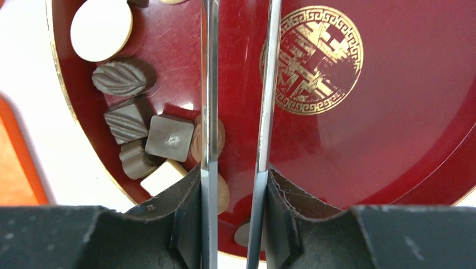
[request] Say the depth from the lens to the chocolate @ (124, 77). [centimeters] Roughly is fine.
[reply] 14 cm
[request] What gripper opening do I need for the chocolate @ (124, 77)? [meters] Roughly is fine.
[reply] 0.02 m
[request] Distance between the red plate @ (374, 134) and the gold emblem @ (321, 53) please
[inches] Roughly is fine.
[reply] 3 in
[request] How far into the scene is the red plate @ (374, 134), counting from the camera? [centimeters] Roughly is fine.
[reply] 18 cm
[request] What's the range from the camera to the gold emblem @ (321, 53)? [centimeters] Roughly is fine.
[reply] 16 cm
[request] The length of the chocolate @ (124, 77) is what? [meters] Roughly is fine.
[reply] 0.04 m
